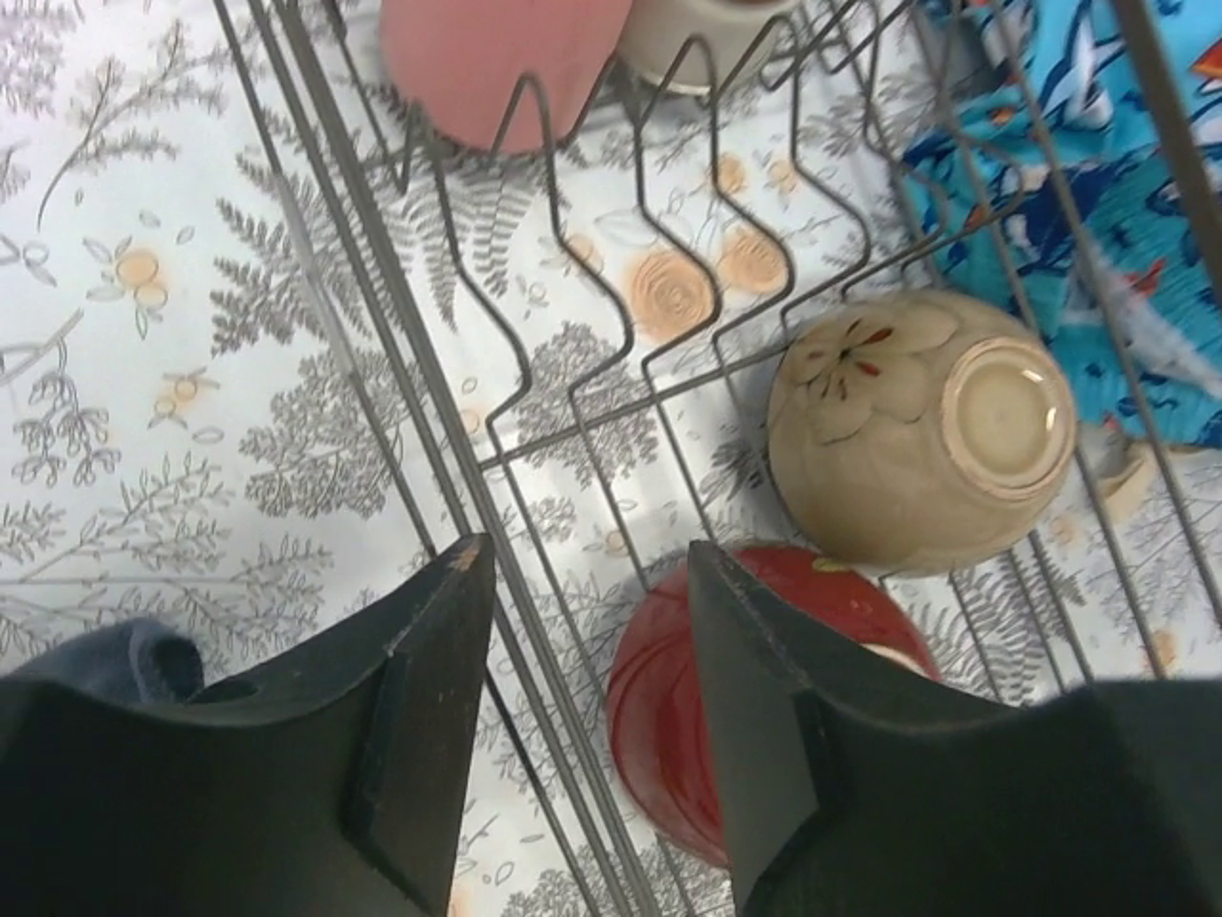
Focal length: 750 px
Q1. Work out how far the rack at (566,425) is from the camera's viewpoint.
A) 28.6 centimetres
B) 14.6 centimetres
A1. A

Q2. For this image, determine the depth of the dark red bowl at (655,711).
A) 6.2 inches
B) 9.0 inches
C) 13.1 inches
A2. B

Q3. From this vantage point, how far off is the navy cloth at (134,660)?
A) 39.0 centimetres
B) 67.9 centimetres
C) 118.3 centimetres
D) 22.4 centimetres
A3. D

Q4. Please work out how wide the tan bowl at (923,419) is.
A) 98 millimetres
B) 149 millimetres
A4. A

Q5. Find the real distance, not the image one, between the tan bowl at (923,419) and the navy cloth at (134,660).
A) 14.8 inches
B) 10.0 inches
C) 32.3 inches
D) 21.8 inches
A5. B

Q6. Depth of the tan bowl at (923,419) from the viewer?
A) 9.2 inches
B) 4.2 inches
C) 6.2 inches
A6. A

